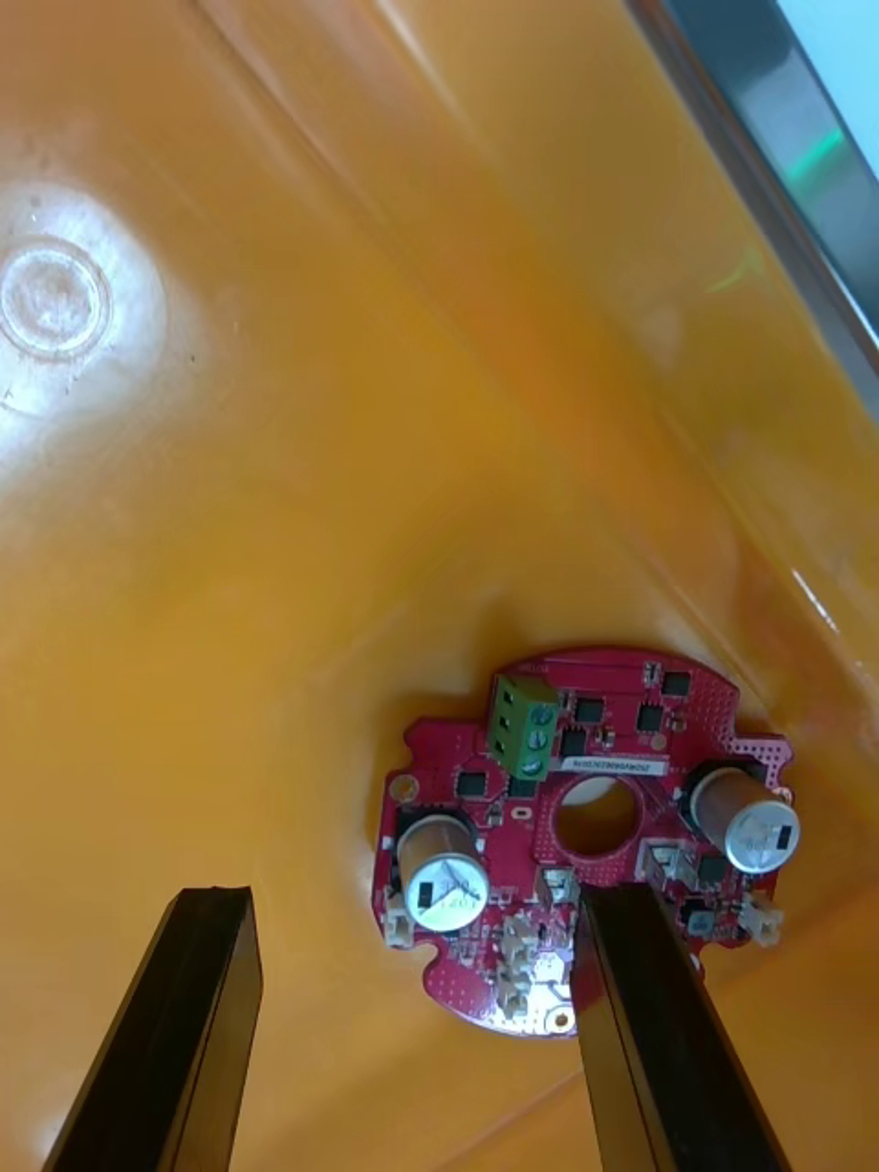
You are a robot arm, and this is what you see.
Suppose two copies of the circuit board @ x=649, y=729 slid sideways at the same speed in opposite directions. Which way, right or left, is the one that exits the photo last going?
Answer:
left
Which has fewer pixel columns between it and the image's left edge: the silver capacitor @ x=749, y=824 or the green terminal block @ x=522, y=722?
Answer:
the green terminal block
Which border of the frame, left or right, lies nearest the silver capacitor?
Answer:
right
